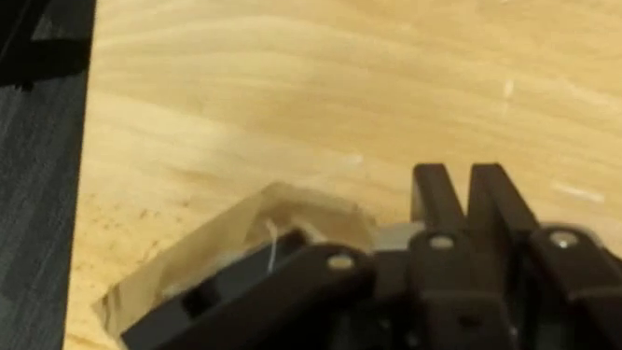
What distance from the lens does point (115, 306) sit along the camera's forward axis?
234 mm

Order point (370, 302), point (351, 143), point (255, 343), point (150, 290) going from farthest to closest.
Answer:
point (351, 143), point (150, 290), point (370, 302), point (255, 343)

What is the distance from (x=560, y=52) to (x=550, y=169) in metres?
0.040

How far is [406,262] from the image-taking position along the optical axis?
0.127 meters

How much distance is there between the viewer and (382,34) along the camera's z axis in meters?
0.240

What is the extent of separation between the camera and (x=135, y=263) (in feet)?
0.938

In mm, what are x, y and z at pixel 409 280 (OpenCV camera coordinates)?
(17, 18, 116)

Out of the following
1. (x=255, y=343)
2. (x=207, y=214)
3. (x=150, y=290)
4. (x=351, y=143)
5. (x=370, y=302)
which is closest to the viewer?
(x=255, y=343)

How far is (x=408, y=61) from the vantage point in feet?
0.787

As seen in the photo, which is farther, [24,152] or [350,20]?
[24,152]

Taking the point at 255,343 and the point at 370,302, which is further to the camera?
the point at 370,302

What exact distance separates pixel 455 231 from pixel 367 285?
0.023 meters

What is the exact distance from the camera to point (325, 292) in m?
0.109

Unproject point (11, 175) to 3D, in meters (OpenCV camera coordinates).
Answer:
(-0.565, 0.001, 1.336)

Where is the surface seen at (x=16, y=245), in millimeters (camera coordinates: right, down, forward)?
(-571, 137, 1368)

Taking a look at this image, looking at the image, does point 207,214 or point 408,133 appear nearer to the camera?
point 408,133

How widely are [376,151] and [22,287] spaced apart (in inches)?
51.22

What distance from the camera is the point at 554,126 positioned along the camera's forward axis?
9.10 inches

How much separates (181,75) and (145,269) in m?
0.076

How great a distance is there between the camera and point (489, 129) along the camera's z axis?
0.778 feet

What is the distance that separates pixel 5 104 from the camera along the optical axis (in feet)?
4.287

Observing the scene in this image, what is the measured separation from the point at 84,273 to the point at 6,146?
3.733 feet

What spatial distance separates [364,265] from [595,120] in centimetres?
14.5
